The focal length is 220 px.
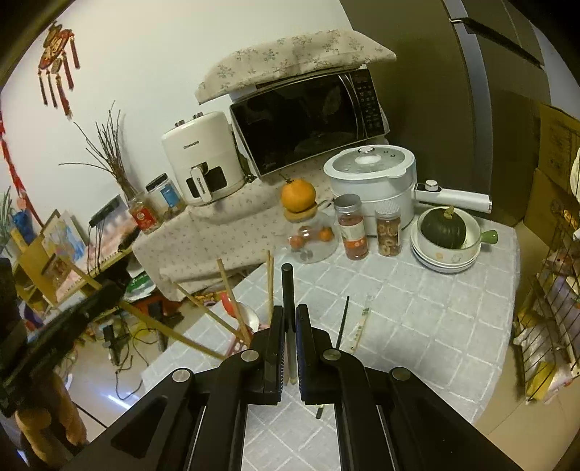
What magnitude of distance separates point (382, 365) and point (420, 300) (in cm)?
14.9

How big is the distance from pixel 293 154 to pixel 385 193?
1.017ft

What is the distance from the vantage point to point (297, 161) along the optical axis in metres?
0.633

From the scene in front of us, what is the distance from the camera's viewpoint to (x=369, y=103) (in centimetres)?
54.8

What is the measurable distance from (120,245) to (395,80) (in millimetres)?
1252

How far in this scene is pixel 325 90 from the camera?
0.509 meters

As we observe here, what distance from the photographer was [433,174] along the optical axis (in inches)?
27.49

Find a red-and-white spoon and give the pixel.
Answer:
(247, 315)

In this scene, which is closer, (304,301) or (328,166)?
(304,301)

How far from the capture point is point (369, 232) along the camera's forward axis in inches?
20.65

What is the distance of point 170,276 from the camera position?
78.7 cm

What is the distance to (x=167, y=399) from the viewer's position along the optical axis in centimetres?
5.1

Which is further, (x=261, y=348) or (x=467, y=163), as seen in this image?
(x=467, y=163)

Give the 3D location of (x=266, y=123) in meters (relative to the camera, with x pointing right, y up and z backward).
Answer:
(-0.070, 0.367, -0.542)

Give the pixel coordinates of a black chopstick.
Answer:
(287, 290)

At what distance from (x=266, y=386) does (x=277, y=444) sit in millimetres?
326

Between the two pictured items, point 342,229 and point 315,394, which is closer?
point 315,394

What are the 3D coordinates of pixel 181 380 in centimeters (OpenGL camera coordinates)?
(-3.8, -4.3, -6.1)

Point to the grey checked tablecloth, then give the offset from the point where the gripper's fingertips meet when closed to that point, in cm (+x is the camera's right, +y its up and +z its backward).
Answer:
(417,319), offset (22.8, -8.1, -22.0)

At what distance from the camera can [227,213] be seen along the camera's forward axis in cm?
71.9
